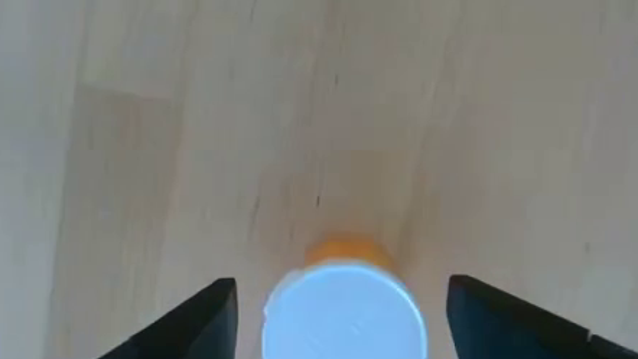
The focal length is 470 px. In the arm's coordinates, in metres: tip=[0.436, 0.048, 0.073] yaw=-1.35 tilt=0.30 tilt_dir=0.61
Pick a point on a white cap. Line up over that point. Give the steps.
White cap: pixel (344, 330)
Where the gripper would land: (350, 285)
Error right in the image ~ -0.002 m
Error up in the image ~ -0.012 m
Image right, in the arm's axes = (cos(yaw), sin(yaw)) = (cos(-1.35), sin(-1.35)) = (0.219, -0.976)
Image up, in the arm's axes = (-sin(yaw), cos(yaw)) = (0.976, 0.219)
Move = error right * image right + error up * image up = -0.002 * (0.219, -0.976) + (-0.012) * (0.976, 0.219) = (-0.012, -0.001) m
Target = tip + move = (0.436, 0.048) + (-0.012, -0.001) = (0.424, 0.047) m
Length of the move = sqrt((-0.012)**2 + (-0.001)**2) = 0.012 m
Already lined up (within 0.02 m)? 0.012 < 0.02, so yes
